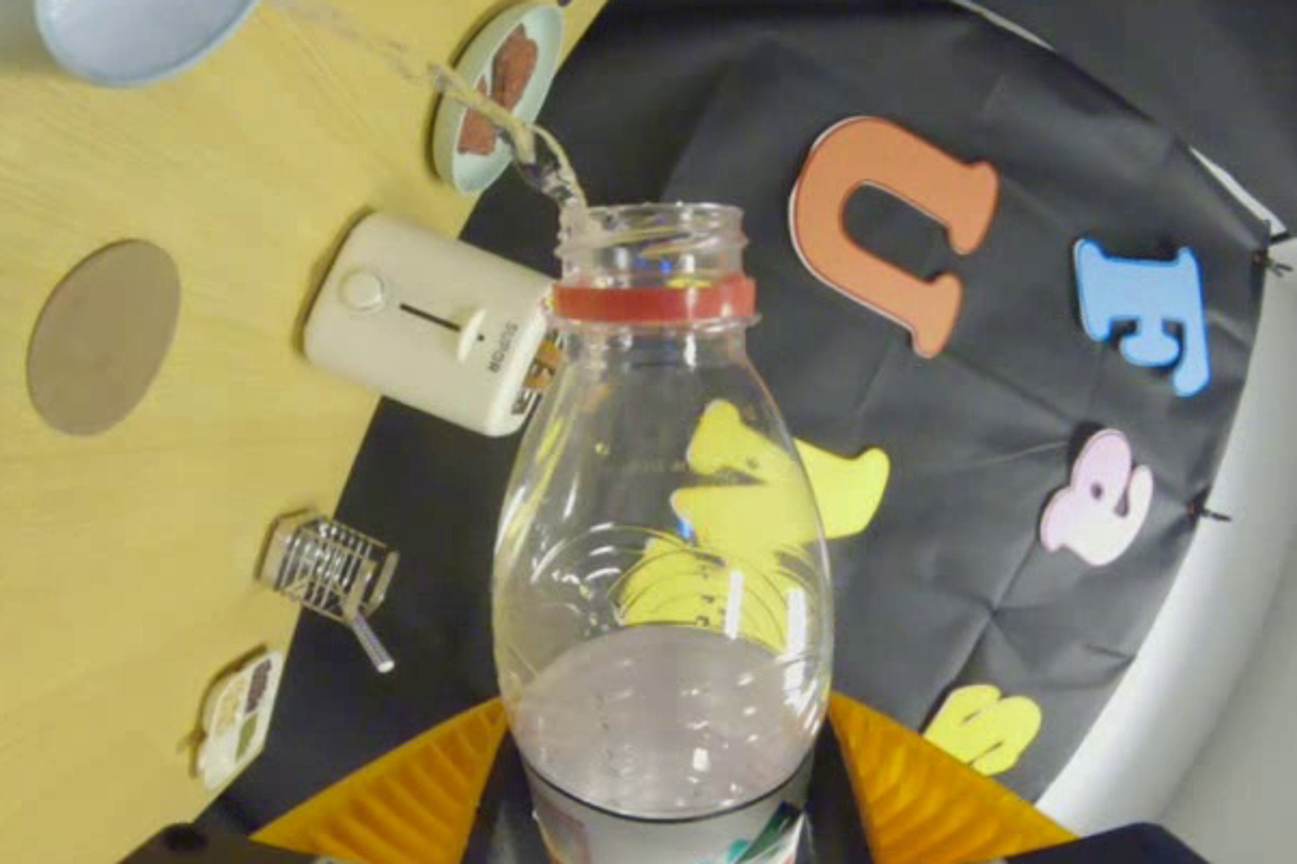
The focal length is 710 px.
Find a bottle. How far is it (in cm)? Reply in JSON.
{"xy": [656, 589], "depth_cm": 9.9}
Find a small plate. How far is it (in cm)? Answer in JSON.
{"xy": [531, 18], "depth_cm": 50.9}
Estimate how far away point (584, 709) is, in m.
0.103
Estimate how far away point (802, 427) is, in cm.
89.7
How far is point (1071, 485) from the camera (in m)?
1.032
